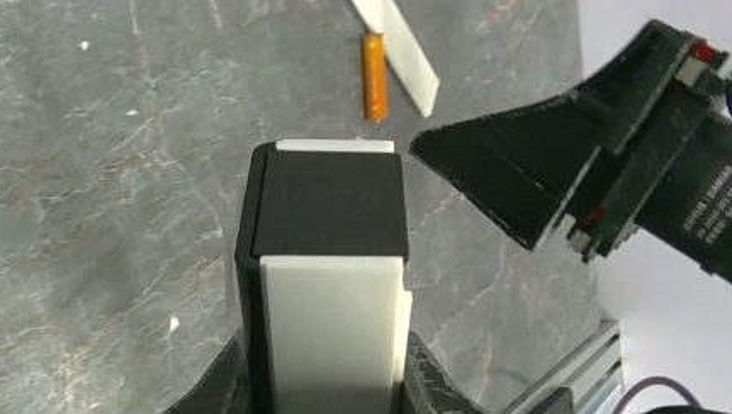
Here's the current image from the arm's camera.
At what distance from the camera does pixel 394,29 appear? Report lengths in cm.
39.7
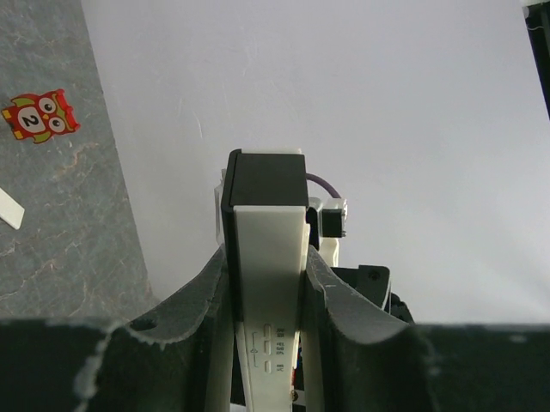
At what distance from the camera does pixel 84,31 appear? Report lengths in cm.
71.6
